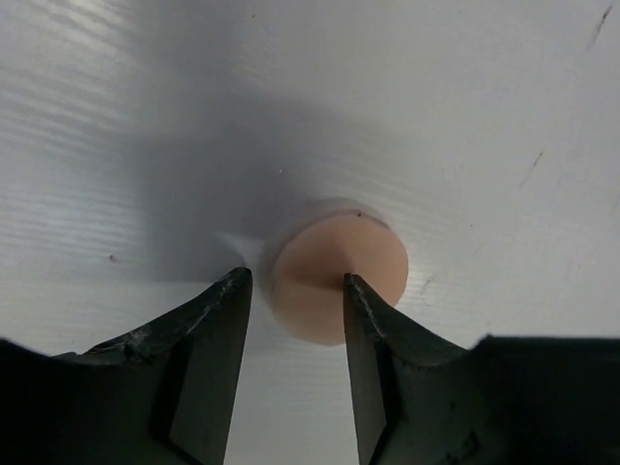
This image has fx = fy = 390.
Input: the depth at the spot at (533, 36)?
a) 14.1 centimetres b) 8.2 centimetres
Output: a
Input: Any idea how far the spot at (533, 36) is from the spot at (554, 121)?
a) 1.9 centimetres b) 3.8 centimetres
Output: b
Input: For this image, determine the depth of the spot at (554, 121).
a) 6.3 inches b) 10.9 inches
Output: a
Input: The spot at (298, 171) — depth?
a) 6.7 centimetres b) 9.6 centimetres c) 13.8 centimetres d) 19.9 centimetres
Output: c
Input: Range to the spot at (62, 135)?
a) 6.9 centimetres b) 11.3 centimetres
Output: b
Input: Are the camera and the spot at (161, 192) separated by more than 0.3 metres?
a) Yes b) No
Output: b
